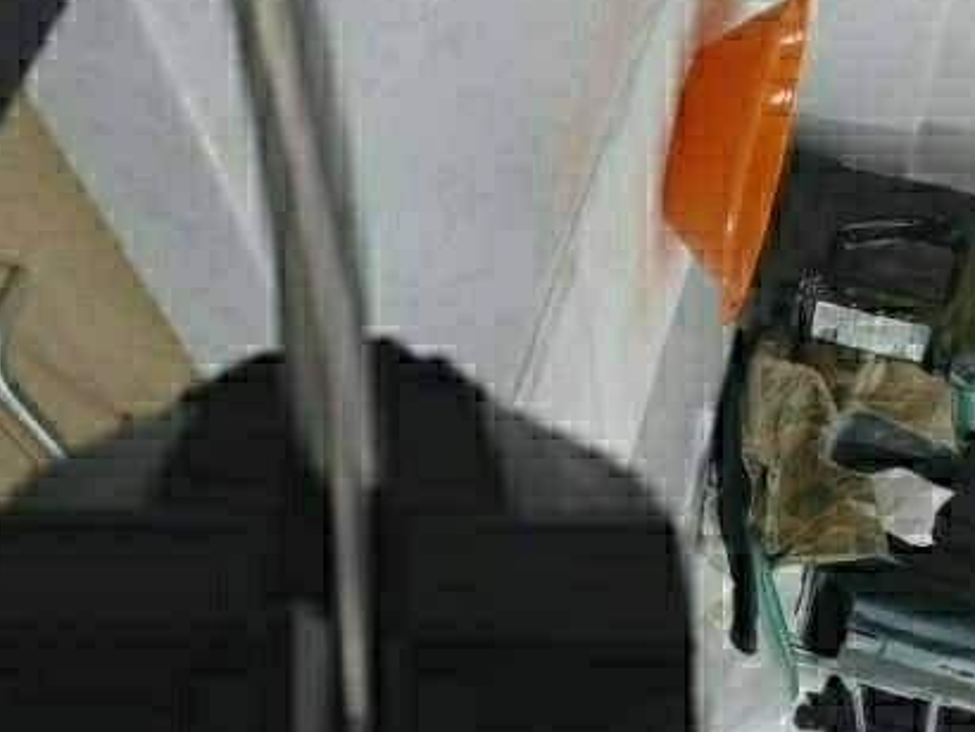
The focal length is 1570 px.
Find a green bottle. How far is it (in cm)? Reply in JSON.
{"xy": [952, 284], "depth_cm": 108.5}
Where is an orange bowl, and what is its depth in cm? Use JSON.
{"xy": [736, 112], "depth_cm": 68.4}
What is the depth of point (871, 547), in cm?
127.5
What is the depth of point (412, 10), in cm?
37.4
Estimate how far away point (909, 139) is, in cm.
113.8
